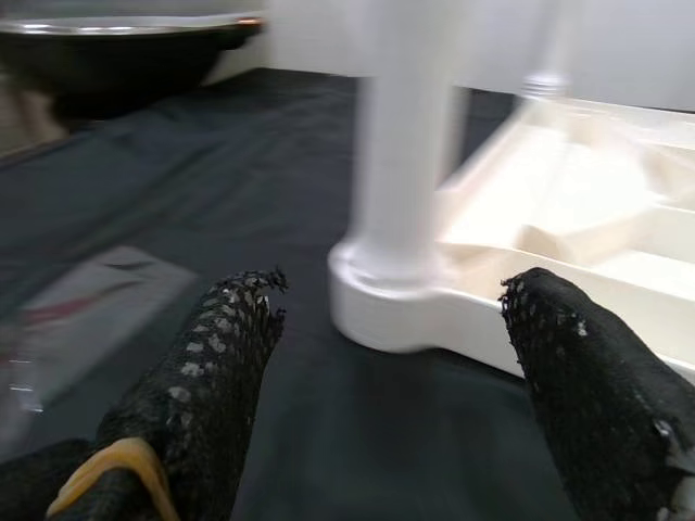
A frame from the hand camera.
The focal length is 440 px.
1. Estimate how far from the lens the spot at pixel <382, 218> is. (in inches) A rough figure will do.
Approximately 8 inches.
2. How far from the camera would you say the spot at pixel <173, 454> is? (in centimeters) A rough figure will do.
The camera is 6 centimeters from the spot at pixel <173, 454>.
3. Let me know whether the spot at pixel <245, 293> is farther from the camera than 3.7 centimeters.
yes
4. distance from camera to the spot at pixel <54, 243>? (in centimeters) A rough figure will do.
Approximately 31 centimeters.
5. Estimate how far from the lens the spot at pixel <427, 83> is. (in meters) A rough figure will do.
I'd estimate 0.16 meters.
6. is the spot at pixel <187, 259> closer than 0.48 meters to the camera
yes
